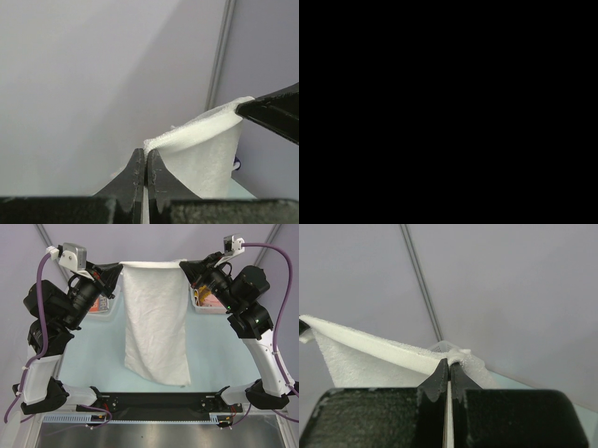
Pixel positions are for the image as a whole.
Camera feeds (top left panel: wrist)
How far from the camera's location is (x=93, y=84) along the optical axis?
70.6cm

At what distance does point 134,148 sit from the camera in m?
0.932

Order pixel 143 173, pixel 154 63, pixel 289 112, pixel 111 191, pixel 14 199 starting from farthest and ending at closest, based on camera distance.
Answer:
pixel 154 63 → pixel 289 112 → pixel 143 173 → pixel 111 191 → pixel 14 199

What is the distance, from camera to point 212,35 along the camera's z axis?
2.947ft

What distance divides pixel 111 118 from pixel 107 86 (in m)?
0.119

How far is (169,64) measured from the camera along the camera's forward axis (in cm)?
84.0

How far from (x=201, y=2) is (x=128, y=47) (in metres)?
0.289

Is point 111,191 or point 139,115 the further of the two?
point 139,115

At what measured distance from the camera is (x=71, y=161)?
2.574ft

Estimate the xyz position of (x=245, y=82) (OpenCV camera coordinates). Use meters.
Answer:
(0.344, -0.107, 0.895)

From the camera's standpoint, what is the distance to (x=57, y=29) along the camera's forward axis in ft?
1.935

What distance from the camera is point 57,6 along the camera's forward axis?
0.570 meters

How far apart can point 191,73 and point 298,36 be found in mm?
348

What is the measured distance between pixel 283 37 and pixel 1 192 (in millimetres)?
952

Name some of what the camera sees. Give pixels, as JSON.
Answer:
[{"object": "towel", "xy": [204, 152]}]

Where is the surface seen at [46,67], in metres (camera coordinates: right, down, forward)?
(-0.257, -0.110, 0.610)

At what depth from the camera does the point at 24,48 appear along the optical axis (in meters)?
0.565

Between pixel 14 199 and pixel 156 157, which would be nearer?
pixel 14 199
